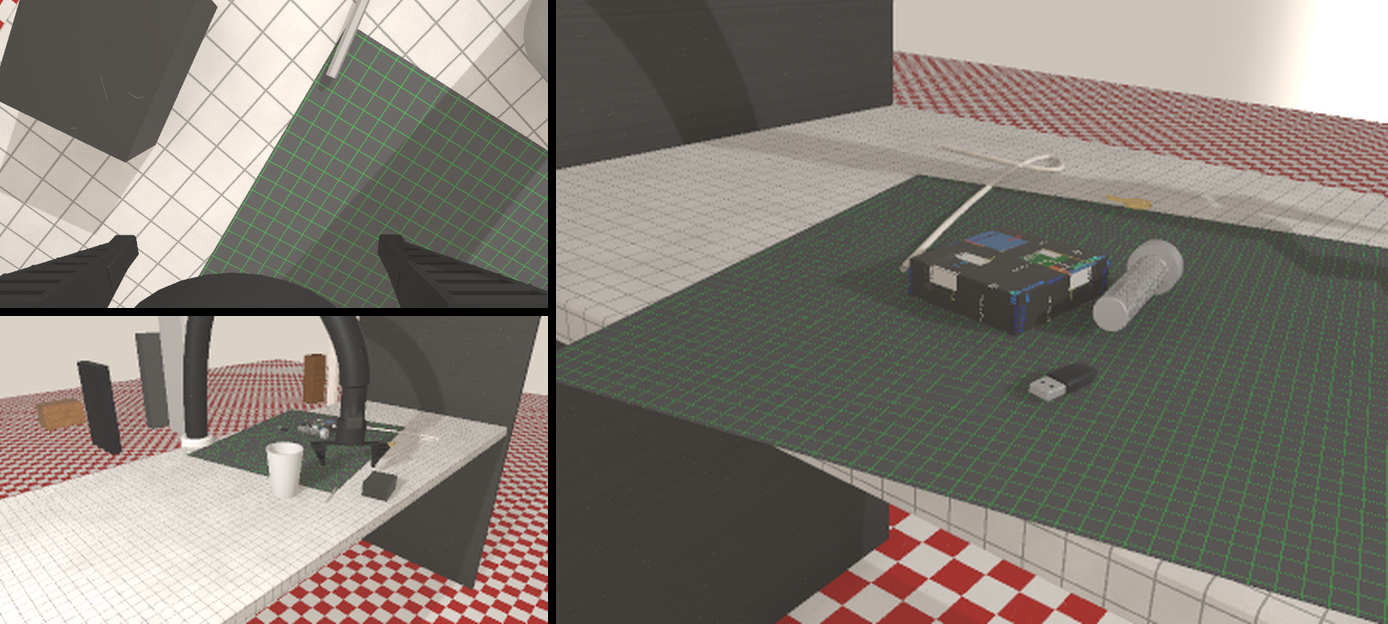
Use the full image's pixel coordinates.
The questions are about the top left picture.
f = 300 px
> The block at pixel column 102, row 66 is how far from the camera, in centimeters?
10.6 cm from the camera.
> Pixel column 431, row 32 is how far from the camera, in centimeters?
13.1 cm from the camera.
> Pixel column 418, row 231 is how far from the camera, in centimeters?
15.5 cm from the camera.
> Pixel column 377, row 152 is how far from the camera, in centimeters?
14.5 cm from the camera.
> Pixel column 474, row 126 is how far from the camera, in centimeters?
14.1 cm from the camera.
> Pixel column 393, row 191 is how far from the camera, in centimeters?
15.0 cm from the camera.
